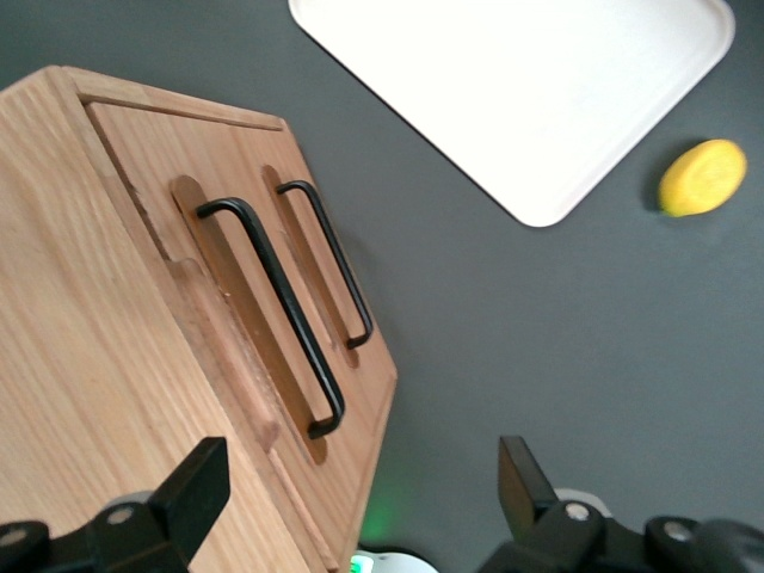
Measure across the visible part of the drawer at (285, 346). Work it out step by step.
Physical span ~ 31.4 cm
Edges: (184, 117), (361, 516)
Apparent span = sqrt((361 - 184)**2 + (516 - 117)**2) = 436 px
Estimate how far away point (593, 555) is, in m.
0.09
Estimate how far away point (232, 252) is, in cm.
29.6
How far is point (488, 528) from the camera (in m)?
0.65
